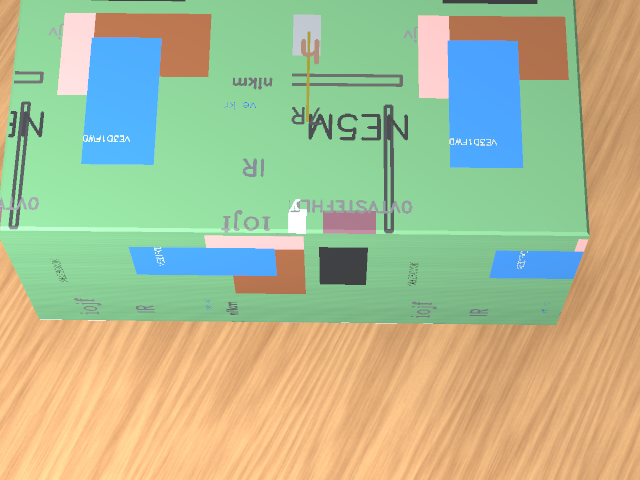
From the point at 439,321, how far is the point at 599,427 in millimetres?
57

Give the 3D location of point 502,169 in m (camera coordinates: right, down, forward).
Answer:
(0.049, -0.019, 0.417)

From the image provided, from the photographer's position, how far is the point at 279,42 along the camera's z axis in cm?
43.3

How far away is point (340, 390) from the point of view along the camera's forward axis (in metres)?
0.464

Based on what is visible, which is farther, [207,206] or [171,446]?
[171,446]

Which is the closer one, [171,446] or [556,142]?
[556,142]

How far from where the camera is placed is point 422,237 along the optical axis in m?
0.412

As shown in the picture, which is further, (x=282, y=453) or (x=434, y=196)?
(x=282, y=453)

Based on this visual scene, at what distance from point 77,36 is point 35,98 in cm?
2.2

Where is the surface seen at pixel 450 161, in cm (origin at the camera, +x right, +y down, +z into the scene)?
(3.5, -2.1, 41.8)

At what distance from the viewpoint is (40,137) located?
1.384 feet

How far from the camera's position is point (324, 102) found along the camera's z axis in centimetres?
42.6

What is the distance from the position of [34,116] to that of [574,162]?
0.485ft

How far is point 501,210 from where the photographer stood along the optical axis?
412mm

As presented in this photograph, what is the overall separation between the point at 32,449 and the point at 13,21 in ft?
0.488

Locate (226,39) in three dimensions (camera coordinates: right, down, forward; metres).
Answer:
(-0.026, -0.056, 0.434)

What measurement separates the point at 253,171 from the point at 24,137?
6.4 cm

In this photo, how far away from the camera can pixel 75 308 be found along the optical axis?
1.522 feet

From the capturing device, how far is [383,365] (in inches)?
18.40

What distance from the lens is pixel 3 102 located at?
1.656ft

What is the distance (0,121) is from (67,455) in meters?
0.115
